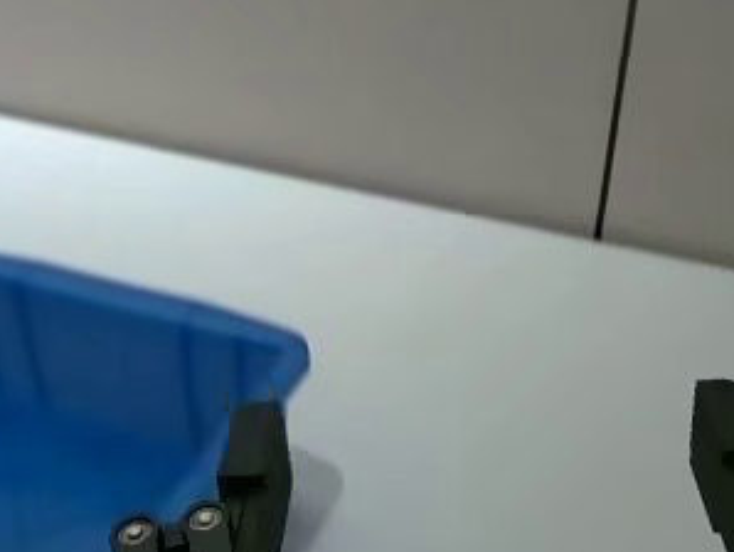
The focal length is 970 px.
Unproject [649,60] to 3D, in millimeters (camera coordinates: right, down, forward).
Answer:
(150, -115, 498)

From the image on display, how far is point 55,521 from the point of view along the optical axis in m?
0.392

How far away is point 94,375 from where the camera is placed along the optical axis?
1.357 ft

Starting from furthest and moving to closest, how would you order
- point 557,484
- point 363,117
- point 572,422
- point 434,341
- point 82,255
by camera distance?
point 363,117 > point 82,255 > point 434,341 > point 572,422 > point 557,484

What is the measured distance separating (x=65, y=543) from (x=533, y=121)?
1.052ft

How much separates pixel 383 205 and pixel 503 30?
12.8 cm

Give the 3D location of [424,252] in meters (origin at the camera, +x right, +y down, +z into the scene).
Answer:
(0.033, -0.014, 0.545)

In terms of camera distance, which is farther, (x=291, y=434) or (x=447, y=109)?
(x=447, y=109)

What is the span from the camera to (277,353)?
0.367 meters

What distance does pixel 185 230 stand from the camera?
0.563m

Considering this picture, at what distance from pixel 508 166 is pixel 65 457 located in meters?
0.288

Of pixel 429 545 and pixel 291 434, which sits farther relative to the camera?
pixel 291 434

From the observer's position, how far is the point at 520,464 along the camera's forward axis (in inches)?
16.56

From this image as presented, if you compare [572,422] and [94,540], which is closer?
[94,540]

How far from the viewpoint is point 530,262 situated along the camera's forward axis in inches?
21.11

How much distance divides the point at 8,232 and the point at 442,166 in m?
0.248

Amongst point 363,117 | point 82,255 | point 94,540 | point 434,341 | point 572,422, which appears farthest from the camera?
point 363,117

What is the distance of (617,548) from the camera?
386 millimetres

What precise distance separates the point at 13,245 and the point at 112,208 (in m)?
0.057

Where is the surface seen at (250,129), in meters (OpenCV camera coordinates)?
(-0.073, -0.094, 0.619)

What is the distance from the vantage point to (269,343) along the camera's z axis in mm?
367

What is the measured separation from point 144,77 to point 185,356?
29.8 cm

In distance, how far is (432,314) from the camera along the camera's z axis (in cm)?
50.2
